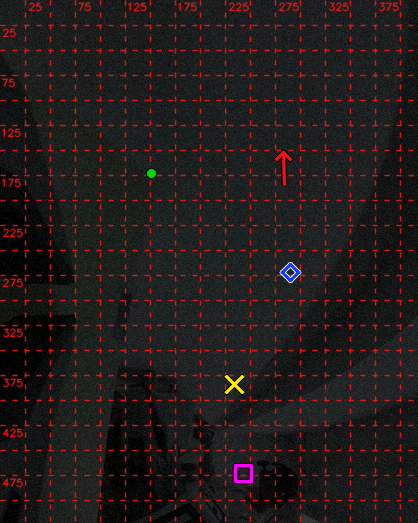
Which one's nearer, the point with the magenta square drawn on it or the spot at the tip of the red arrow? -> the spot at the tip of the red arrow
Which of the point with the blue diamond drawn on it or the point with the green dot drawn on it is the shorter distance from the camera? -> the point with the green dot drawn on it
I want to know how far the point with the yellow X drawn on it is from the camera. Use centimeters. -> approximately 114.8 cm
